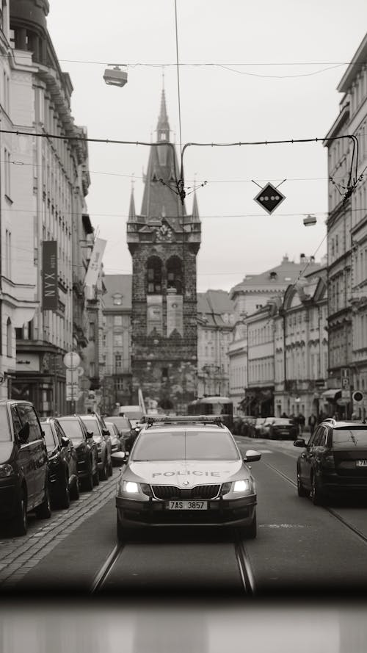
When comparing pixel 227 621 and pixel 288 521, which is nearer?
pixel 227 621

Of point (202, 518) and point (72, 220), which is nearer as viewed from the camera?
point (202, 518)

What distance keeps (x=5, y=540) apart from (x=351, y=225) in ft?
191

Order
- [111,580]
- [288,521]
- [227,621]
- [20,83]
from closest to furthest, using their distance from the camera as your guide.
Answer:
[227,621] → [111,580] → [288,521] → [20,83]

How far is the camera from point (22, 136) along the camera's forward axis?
5012 centimetres

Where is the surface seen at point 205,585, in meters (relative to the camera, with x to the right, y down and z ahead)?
(0.20, 2.37, 10.21)

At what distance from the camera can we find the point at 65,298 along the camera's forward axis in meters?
72.8

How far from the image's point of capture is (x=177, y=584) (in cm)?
1023

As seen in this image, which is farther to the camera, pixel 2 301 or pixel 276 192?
pixel 2 301

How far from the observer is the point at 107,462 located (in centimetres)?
2964

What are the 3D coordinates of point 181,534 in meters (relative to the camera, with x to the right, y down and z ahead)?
(-0.02, 2.76, 14.84)

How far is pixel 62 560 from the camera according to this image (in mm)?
12203

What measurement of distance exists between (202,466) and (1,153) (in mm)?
28888

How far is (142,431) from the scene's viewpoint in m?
15.6

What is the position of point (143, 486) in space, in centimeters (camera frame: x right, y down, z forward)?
(-49, 197, 1373)

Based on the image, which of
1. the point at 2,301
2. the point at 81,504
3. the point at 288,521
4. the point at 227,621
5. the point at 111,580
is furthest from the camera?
the point at 2,301

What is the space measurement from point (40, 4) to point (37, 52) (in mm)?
2562

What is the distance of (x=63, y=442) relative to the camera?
19.9 m

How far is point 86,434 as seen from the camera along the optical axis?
79.6ft

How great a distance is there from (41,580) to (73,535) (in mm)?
4410

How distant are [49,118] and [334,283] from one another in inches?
984

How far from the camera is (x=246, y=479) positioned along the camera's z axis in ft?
46.0

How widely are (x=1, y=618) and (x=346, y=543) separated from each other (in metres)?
5.67
